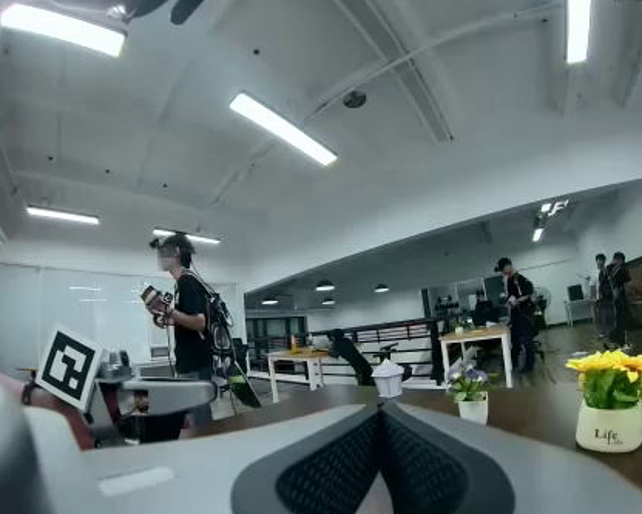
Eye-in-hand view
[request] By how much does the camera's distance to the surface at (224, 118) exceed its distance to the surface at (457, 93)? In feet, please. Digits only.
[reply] 2.2
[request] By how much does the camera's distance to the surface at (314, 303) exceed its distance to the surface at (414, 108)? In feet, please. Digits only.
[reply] 9.2
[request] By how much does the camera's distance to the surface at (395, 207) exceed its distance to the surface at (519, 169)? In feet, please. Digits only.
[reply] 3.9
